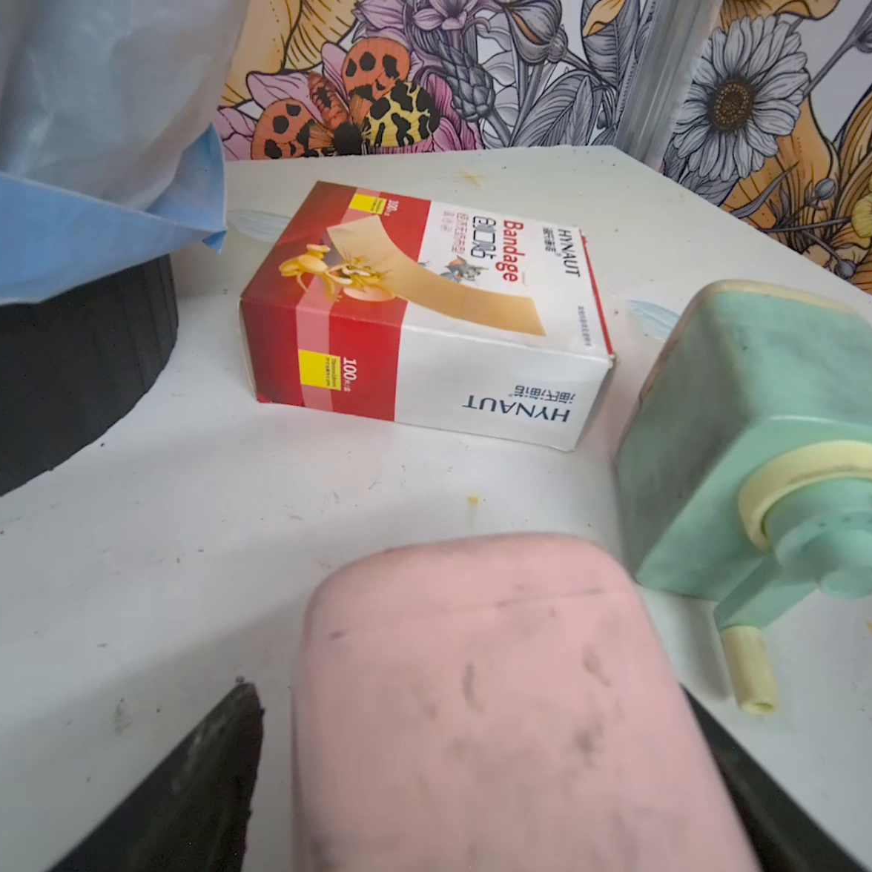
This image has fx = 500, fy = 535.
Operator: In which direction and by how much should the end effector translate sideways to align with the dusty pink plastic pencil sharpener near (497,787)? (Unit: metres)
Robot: 0.004 meters to the right
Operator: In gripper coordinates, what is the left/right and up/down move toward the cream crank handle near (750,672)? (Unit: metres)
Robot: 0.079 meters to the right / 0.029 meters down
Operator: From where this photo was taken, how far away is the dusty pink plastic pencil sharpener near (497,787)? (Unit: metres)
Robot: 0.055 meters
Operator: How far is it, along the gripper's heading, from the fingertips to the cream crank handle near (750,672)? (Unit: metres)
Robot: 0.032 meters
